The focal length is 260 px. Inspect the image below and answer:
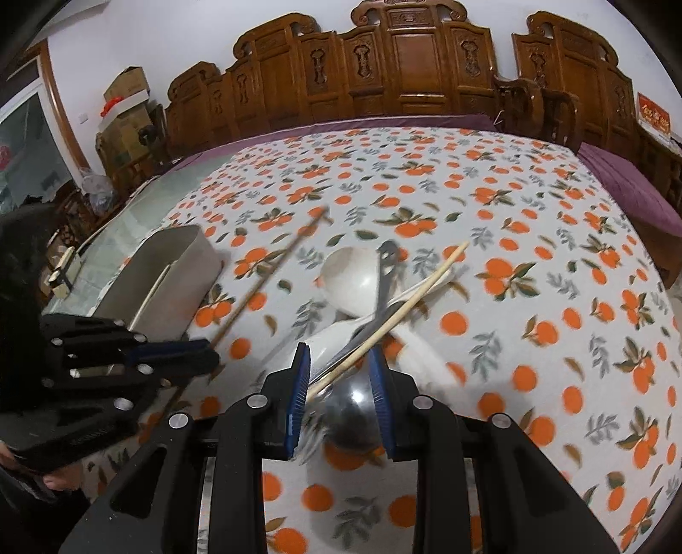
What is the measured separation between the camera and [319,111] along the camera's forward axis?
1075 millimetres

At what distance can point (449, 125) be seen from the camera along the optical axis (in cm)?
77.8

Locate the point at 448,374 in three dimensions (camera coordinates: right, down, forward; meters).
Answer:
(0.063, 0.050, 0.136)

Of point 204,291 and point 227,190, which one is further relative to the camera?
point 227,190

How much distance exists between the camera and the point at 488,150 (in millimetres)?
363

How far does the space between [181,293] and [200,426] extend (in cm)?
19.4

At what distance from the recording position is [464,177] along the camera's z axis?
0.311m

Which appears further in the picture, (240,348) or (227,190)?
(227,190)

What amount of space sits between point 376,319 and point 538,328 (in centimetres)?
12.8

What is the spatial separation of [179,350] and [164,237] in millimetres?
237

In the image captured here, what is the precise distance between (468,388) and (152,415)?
0.258 metres

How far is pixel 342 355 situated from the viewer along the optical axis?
0.162 metres

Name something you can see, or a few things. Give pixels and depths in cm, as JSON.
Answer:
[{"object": "metal spoon", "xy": [354, 409], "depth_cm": 15.2}, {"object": "pale chopstick", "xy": [397, 315], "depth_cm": 16.8}]

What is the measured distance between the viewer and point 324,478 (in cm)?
12.8

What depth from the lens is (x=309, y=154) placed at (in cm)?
47.5

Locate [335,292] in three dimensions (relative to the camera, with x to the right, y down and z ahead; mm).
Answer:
(-3, 4, 197)

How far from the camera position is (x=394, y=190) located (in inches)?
12.34
